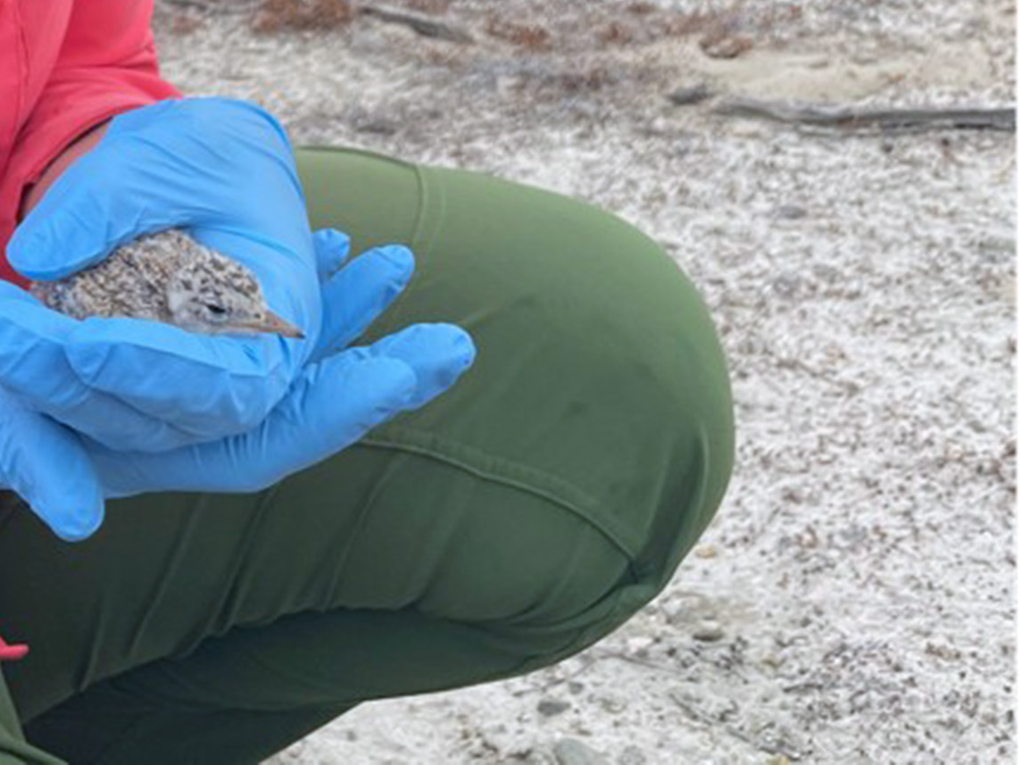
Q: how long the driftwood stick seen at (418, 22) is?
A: 9cm
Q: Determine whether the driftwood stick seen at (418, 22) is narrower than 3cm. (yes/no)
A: Yes
